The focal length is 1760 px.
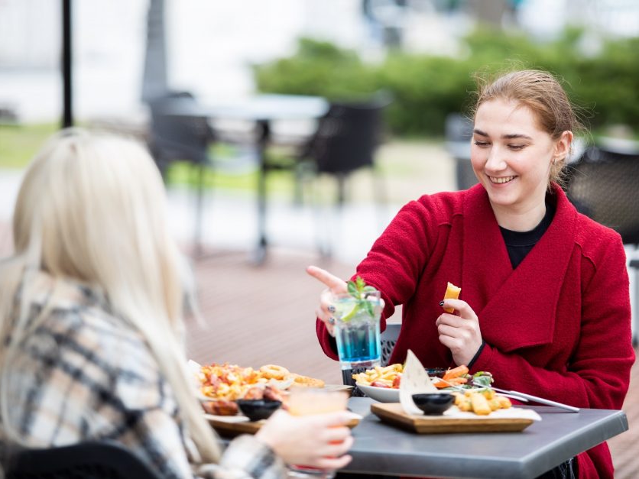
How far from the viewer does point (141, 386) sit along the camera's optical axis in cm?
284

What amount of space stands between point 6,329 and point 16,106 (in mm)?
15204

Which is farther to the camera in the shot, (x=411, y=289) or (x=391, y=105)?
(x=391, y=105)

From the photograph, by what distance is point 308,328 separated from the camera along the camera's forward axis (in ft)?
35.1

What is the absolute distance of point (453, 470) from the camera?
306 cm

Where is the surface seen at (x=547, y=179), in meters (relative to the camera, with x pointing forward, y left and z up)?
(4.48, -0.58, 0.15)

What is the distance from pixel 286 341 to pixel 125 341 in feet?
23.9

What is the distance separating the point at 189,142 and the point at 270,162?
72 centimetres

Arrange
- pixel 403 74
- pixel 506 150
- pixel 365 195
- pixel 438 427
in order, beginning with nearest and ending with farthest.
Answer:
pixel 438 427 → pixel 506 150 → pixel 365 195 → pixel 403 74

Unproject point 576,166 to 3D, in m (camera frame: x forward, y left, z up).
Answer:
(9.64, -1.41, 0.40)

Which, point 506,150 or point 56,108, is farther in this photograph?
point 56,108

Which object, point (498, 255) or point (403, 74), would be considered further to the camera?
point (403, 74)

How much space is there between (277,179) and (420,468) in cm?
1955

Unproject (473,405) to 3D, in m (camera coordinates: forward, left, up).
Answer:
(3.39, -0.30, -0.32)

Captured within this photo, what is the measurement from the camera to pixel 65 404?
2840 mm

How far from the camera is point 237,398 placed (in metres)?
3.44

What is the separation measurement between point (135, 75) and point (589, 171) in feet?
51.4

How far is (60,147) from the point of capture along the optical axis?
2959 millimetres

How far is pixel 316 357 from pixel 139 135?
7190mm

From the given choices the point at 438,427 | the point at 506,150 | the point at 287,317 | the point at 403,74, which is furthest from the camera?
the point at 403,74

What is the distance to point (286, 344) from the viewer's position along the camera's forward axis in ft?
32.8

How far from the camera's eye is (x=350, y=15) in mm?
40233

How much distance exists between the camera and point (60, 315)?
285 centimetres
